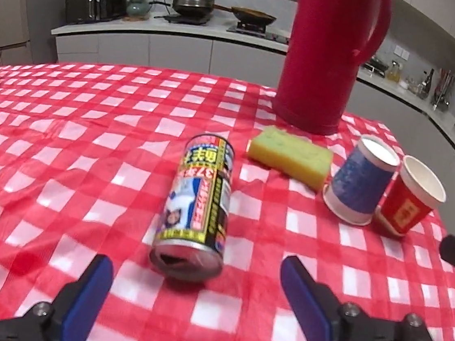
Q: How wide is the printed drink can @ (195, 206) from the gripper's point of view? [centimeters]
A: Looks like 4.8 cm.
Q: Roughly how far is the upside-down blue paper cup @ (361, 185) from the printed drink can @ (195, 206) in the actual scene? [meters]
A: Somewhere around 0.175 m.
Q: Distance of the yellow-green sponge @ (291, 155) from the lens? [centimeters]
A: It's about 27.8 cm away.
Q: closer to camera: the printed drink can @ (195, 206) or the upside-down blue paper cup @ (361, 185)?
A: That would be the printed drink can.
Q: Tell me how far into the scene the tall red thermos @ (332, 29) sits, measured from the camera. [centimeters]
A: Somewhere near 25.6 cm.
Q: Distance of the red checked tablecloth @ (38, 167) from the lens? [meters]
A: It's roughly 0.255 m from the lens.
